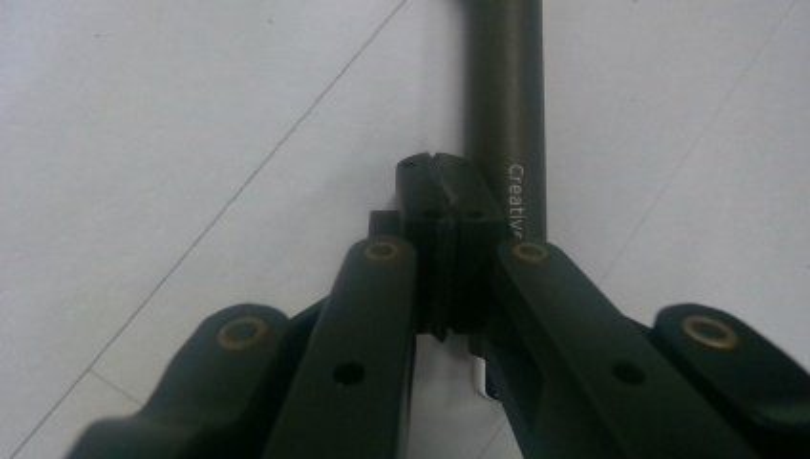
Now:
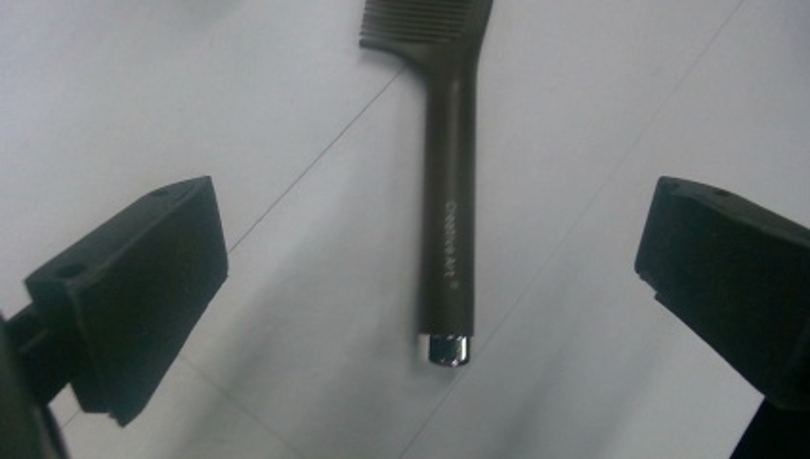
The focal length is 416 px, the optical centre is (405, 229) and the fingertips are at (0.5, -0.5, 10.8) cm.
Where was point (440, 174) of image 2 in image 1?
[496, 124]
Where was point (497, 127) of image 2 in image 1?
[563, 56]
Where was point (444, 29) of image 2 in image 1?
out of view
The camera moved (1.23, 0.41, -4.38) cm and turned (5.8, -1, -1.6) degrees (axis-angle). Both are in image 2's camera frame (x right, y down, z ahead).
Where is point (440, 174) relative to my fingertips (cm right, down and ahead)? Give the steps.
Match in image 1: (496, 124)
Lens distortion: small
With the camera's turn undone = (496, 124) rotated by (-5.8, 1, 1.6) degrees = (504, 170)
Parallax in x = 504 - 440 = 64 px
Pixels from centre = 504 - 405 = 99 px
Depth = (focal length * move right - pixels from centre * move ahead) / parallax = (416 * 1.23 - 99 * (-4.38)) / 64 = (511.68 - (-433.62)) / 64 = 945.3 / 64 = 14.8 cm
Right of the camera = (x - centre x) * depth / focal length = (440 - 405) * 14.8 / 416 = 1.2 cm
Down from the camera = (y - centre y) * depth / focal length = (174 - 229) * 14.8 / 416 = -2.0 cm
Offset = (right, down, depth) - fingertips = (1.2, -2.0, 14.8) - (0.5, -0.5, 10.8) = (0.7, -1.5, 4.0) cm
Between the fingers? no
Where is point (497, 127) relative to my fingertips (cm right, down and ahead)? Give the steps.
Match in image 1: (563, 56)
Lens distortion: small
With the camera's turn undone = (563, 56) rotated by (-5.8, 1, 1.6) degrees = (570, 107)
Parallax in x = 570 - 497 = 73 px
Pixels from centre = 570 - 405 = 165 px
Depth = (focal length * move right - pixels from centre * move ahead) / parallax = (416 * 1.23 - 165 * (-4.38)) / 73 = (511.68 - (-722.7)) / 73 = 1234.38 / 73 = 16.9 cm
Right of the camera = (x - centre x) * depth / focal length = (497 - 405) * 16.9 / 416 = 3.7 cm
Down from the camera = (y - centre y) * depth / focal length = (127 - 229) * 16.9 / 416 = -4.1 cm
Offset = (right, down, depth) - fingertips = (3.7, -4.1, 16.9) - (0.5, -0.5, 10.8) = (3.2, -3.6, 6.1) cm
Between the fingers? no
